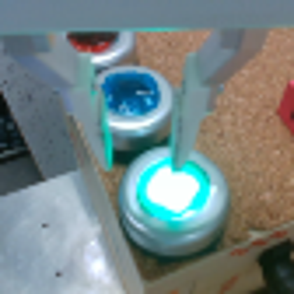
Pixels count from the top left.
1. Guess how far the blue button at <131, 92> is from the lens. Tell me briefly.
That's 25.8 cm.
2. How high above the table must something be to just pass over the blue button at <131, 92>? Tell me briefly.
Its top is 4.5 cm up.
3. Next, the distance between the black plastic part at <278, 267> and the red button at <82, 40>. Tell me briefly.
It comes to 23.3 cm.
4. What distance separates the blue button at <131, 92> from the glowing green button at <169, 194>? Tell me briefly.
Roughly 8.3 cm.
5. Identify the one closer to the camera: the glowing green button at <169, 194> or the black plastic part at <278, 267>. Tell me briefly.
The glowing green button is the nearer one.
